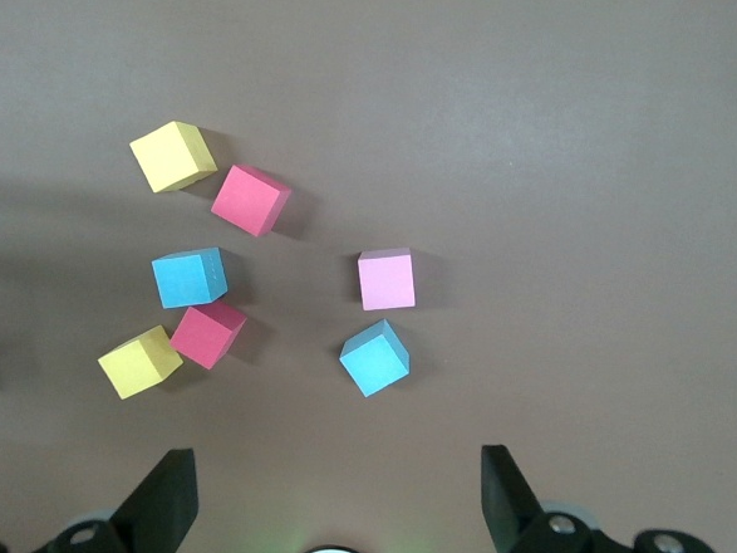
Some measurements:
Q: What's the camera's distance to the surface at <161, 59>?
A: Approximately 573 mm
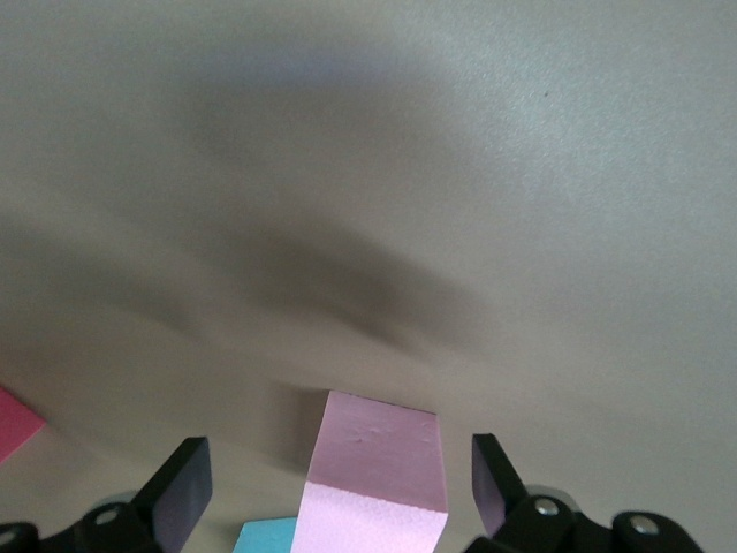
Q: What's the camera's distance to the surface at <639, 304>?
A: Approximately 199 mm
